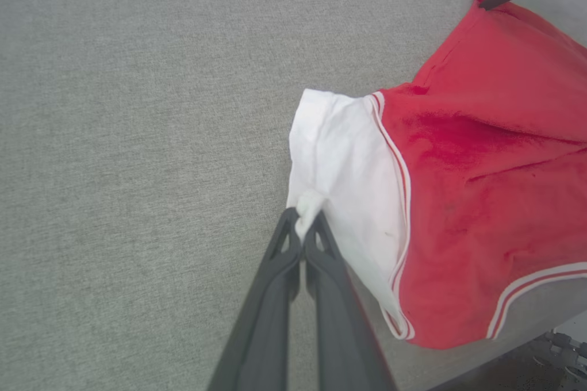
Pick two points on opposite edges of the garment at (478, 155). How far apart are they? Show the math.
Physical span ~ 21.1 cm
Edge pixels: (428, 59), (546, 283)
Apparent span = sqrt((546 - 428)**2 + (283 - 59)**2) = 253 px
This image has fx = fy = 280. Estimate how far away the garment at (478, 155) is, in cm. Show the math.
Distance from the camera = focal length * physical span / apparent span = 280 * 21.1 / 253 = 23.4 cm
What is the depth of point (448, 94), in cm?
23.0
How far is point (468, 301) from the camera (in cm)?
18.8
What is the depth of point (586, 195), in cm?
23.5
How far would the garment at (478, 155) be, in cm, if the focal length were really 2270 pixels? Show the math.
Distance from the camera = focal length * physical span / apparent span = 2270 * 21.1 / 253 = 189.3 cm
